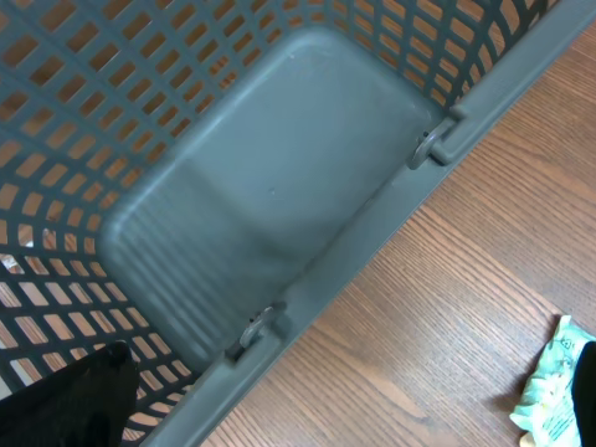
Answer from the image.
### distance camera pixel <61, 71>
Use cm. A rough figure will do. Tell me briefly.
The distance from the camera to pixel <61, 71> is 32 cm.

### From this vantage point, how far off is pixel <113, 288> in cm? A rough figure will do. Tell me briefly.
The z-distance from the camera to pixel <113, 288> is 42 cm.

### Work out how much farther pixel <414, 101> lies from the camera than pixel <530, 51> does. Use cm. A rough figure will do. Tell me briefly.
The front-to-back separation from pixel <530, 51> back to pixel <414, 101> is 27 cm.

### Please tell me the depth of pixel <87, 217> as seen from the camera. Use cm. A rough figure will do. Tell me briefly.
The z-distance from the camera to pixel <87, 217> is 43 cm.

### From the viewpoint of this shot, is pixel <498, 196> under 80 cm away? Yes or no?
yes

